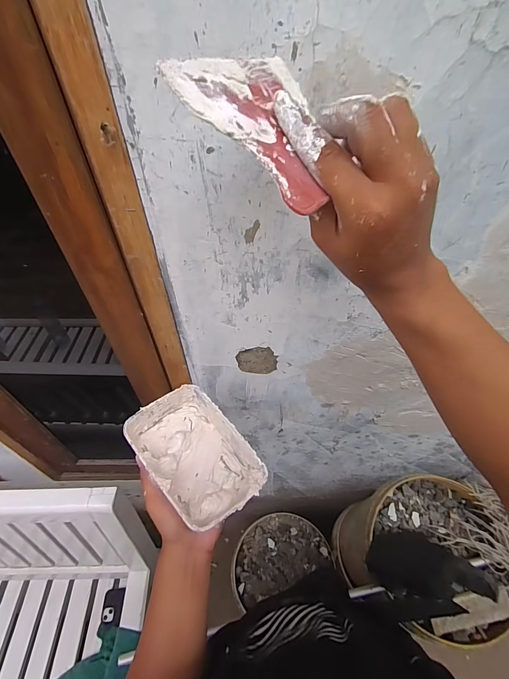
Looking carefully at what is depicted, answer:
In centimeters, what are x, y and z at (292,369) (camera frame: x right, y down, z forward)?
(6.5, 5.3, 57.0)

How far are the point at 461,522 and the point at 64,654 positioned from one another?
3.505ft

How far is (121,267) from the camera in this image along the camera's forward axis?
412 mm

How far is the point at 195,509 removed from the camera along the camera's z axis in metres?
0.380

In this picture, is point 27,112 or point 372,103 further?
point 27,112

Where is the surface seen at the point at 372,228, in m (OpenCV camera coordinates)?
(0.070, -0.066, 0.203)

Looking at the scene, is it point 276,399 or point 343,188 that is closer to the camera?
point 343,188

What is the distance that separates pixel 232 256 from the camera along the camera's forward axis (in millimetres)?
396

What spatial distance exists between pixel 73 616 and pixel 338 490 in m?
0.855

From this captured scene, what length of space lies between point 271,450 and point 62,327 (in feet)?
4.198

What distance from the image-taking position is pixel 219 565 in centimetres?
130.3

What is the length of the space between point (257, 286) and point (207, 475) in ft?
0.832

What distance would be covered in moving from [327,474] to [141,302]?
77.8 centimetres

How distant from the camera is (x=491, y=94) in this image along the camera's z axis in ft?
0.939

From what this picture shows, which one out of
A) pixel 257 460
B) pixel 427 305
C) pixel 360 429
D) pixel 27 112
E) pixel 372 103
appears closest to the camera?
pixel 372 103

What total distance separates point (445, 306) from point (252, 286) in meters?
0.233

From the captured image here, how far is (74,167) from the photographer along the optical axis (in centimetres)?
32.5

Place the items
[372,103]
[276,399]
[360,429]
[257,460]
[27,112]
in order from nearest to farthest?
[372,103] < [27,112] < [257,460] < [276,399] < [360,429]

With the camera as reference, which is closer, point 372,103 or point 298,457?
point 372,103

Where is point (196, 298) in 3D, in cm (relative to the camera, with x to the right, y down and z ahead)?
(-7.7, -5.4, 44.1)

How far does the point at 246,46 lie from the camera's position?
25.7 centimetres

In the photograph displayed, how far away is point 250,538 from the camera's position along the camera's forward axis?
1.032 metres

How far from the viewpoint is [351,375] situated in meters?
0.585
